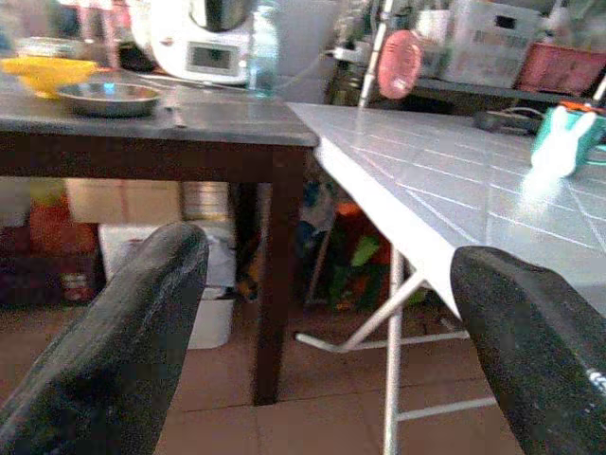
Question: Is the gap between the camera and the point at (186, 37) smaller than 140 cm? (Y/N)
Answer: Y.

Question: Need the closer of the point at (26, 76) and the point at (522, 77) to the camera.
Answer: point at (26, 76)

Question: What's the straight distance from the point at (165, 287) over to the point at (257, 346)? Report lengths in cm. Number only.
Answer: 83.4

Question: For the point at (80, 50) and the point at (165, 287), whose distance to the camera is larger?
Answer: point at (80, 50)

